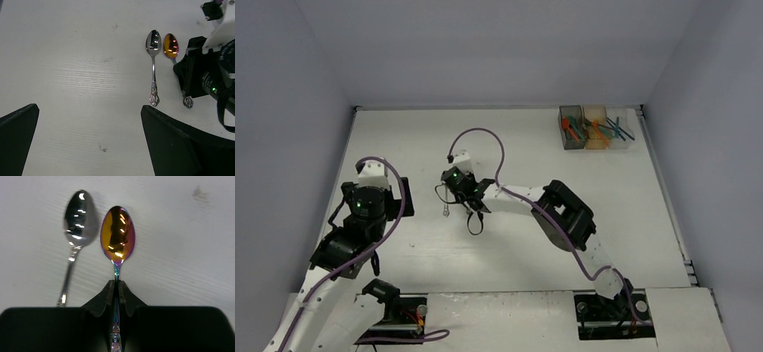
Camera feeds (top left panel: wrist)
Depth reading at the silver spoon at (153, 63)? (Unit: cm) Tell me briefly.
Looks like 37.8 cm.
What lateral correction lines the TCP up with the silver spoon at (153, 63)? (Unit: cm) Tell me briefly.
12.9 cm to the right, more or less.
Is the gold spoon at (171, 45) still farther away than 52 cm along the line the tool tip is pointing?
no
How far left or right of the fingertips is the gold spoon at (171, 45)? (Unit: cm) Tell me briefly.
Estimate: 16.3 cm to the right.
